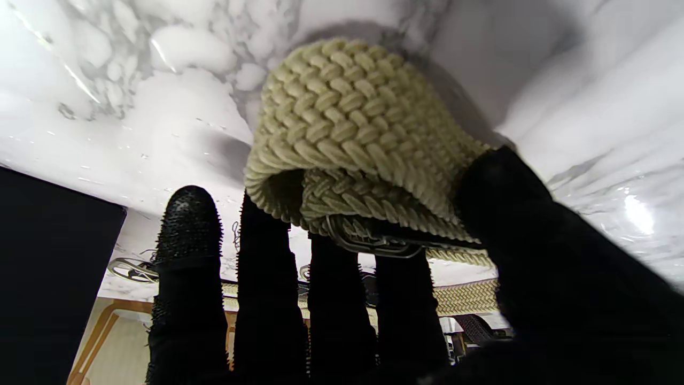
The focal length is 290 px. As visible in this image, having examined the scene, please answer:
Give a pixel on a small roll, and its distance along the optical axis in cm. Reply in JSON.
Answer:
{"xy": [347, 122], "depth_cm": 6.1}

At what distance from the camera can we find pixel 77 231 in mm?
144

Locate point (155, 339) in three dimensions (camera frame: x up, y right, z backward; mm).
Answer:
(-43, -54, -87)

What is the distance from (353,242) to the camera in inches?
3.63

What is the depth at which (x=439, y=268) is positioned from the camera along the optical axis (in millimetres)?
275

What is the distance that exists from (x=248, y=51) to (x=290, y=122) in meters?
0.03

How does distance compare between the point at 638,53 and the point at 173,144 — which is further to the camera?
the point at 173,144

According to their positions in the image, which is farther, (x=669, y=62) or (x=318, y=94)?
(x=669, y=62)

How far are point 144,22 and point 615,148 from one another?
174 mm

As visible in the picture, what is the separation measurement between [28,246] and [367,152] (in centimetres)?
16.3

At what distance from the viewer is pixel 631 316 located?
0.04m

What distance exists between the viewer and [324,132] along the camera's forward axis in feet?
0.20

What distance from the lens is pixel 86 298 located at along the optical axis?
140 mm

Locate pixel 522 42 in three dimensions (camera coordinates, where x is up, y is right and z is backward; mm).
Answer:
(42, 52, -80)

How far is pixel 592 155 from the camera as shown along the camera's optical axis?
124mm

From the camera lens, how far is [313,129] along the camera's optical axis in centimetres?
6.2

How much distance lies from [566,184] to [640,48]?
7.9cm

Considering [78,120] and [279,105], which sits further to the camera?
[78,120]
